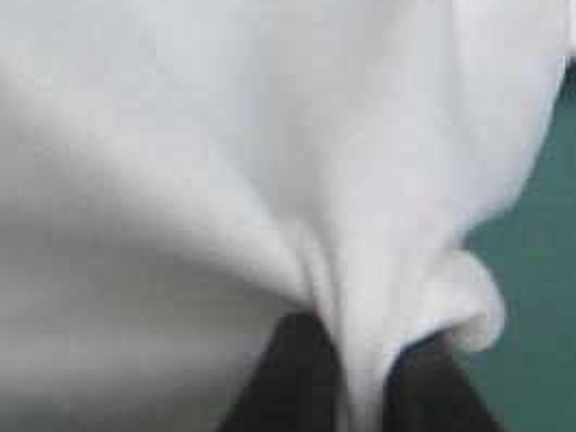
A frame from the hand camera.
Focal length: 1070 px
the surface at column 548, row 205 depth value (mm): 384
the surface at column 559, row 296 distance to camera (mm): 378
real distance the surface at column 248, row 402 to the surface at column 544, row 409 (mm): 291
